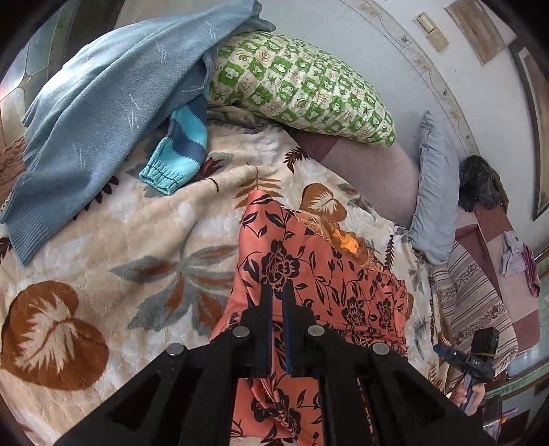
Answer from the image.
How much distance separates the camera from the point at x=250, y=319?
88 mm
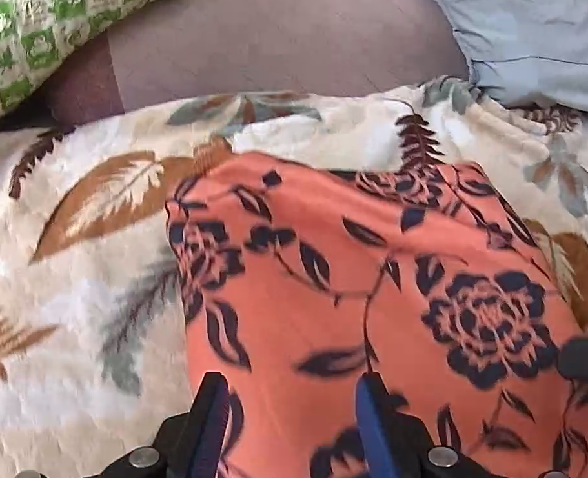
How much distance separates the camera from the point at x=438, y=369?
167 mm
